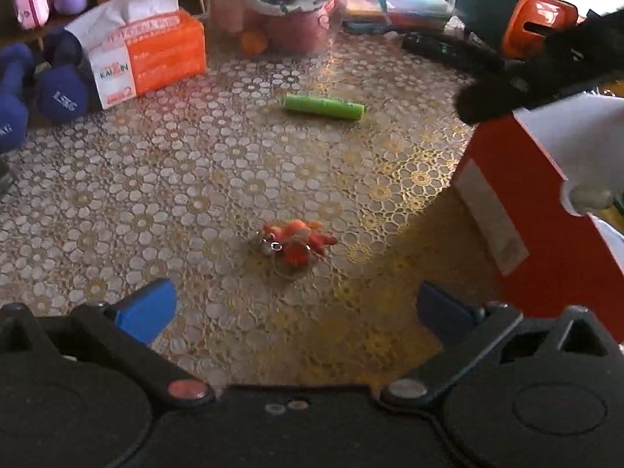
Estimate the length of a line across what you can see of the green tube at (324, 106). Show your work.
Actual span: about 8.4 cm
Endpoints: (282, 100), (363, 113)
Span in pixels = sqrt((363 - 282)^2 + (113 - 100)^2) = 82 px
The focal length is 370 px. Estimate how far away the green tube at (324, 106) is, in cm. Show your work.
Distance from the camera = focal length * actual span / span in pixels = 370 * 8.4 / 82 = 37.9 cm
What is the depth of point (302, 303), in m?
0.251
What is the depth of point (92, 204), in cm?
28.5
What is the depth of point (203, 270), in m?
0.259
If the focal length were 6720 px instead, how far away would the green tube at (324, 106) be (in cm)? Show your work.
Distance from the camera = focal length * actual span / span in pixels = 6720 * 8.4 / 82 = 688.4 cm
